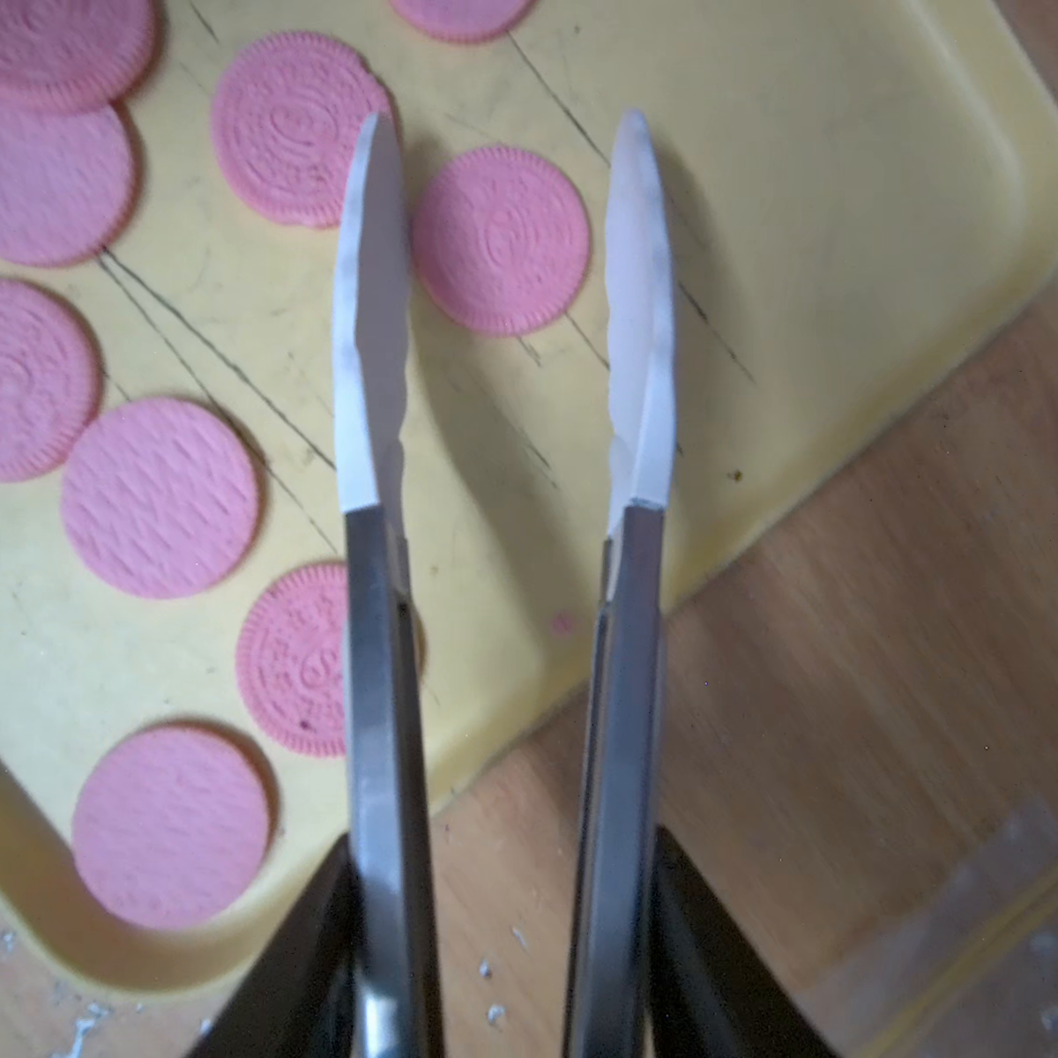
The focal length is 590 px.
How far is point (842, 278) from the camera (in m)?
0.157
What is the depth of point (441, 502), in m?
0.146
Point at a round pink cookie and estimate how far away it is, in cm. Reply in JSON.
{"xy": [175, 817], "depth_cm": 13.8}
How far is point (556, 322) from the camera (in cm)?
14.9
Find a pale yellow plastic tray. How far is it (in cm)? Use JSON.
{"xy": [868, 167], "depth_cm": 15.8}
